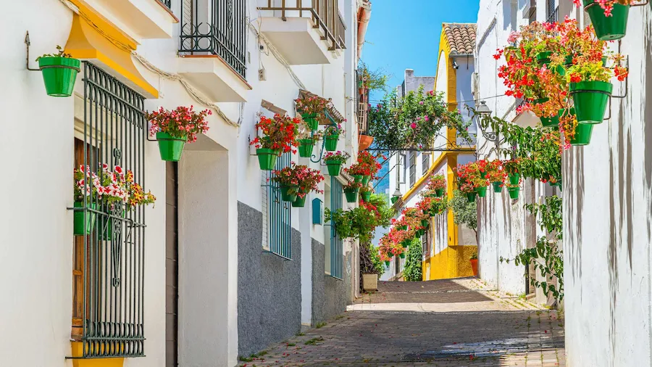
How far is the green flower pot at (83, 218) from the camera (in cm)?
643.0
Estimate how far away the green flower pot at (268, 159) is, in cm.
1185.2
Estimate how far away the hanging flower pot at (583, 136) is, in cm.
696.9
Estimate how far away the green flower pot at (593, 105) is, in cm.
614.1
